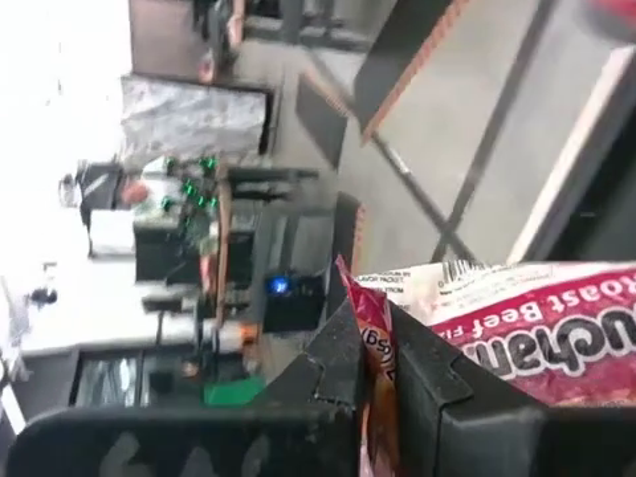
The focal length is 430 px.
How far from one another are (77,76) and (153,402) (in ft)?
11.746

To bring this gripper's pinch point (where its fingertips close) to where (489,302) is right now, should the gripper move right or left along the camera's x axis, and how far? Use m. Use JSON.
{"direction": "right", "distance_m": 0.036}

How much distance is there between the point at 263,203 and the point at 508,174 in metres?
2.086

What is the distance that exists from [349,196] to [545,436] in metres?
2.947

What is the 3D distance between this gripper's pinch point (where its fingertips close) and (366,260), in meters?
2.596

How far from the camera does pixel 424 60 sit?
2050 millimetres

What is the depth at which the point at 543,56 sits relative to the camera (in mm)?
1364

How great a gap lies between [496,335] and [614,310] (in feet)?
0.108

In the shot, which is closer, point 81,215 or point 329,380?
point 329,380

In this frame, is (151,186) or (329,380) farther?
(151,186)

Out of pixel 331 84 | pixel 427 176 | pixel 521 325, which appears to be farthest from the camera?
pixel 331 84

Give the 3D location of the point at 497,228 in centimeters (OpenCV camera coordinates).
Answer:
(66.4, -3.7, 156.7)

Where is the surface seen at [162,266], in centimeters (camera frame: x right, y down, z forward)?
(-143.3, 26.3, 398.8)

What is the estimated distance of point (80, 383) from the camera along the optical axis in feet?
15.721

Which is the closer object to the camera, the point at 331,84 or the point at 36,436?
the point at 36,436

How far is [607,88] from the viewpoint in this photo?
273mm

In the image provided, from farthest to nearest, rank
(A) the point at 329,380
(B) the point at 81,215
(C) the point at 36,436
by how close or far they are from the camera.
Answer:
(B) the point at 81,215
(A) the point at 329,380
(C) the point at 36,436

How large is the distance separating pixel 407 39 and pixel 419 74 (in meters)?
0.256

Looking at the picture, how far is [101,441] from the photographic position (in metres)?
0.036

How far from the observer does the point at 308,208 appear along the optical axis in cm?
330.8

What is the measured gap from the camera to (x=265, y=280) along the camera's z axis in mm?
3430

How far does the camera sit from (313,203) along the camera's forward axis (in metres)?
3.477

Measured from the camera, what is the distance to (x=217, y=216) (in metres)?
3.174

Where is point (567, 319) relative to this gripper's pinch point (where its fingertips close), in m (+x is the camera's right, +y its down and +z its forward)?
(0.055, 0.002, 0.006)

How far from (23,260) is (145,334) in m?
1.480

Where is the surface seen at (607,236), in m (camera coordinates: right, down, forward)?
(0.191, -0.001, 0.275)

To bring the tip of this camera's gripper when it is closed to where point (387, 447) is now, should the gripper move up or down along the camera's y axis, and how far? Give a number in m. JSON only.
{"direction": "down", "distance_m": 0.021}
